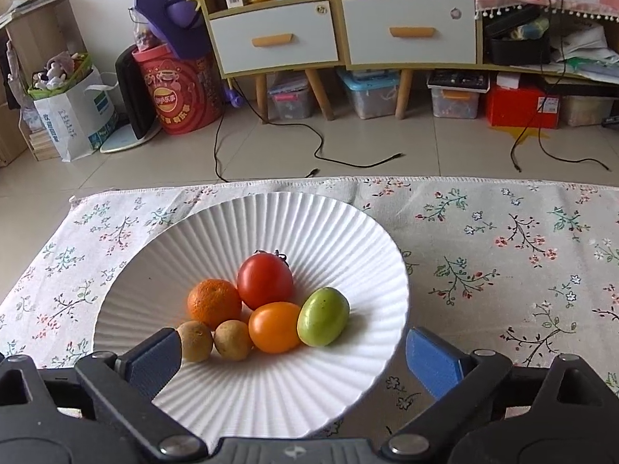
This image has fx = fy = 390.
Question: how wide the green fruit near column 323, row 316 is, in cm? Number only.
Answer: 2.7

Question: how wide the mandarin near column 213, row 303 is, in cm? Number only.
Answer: 3.7

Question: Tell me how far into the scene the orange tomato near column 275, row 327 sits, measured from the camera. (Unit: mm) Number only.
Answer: 228

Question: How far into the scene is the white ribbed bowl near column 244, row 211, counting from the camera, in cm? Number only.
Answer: 31.2

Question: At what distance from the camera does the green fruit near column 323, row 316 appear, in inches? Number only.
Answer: 8.4

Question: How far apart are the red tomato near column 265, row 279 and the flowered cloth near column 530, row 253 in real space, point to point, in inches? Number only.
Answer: 8.2

